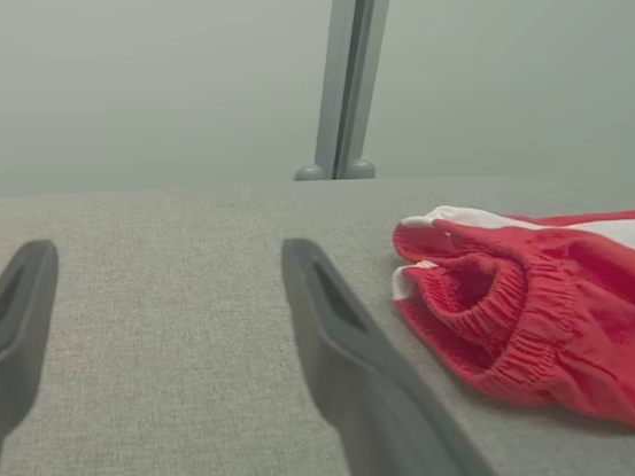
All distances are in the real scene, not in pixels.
distance from the spot at column 588, row 130 to the spot at column 117, row 123 = 26.0 in.
estimated 3D distance, the spot at column 85, row 335 to the spot at column 551, row 79 = 29.8 in.
viewer distance to the spot at column 277, row 0 = 26.1 in.
true distance the spot at column 485, row 199 to the spot at column 277, row 0 = 14.5 in.
